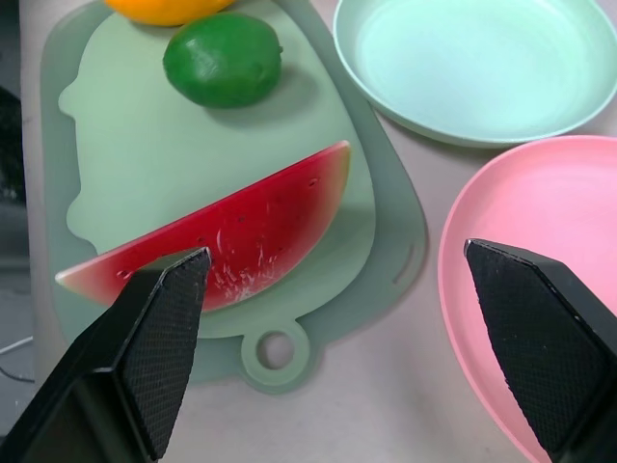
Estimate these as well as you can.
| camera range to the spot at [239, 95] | 222mm |
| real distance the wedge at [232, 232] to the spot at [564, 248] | 173mm |
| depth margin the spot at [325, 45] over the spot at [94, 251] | 62mm |
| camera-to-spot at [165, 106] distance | 252mm |
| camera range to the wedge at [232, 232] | 158mm |
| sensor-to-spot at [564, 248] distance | 200mm |
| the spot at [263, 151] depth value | 234mm |
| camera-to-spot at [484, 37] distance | 278mm |
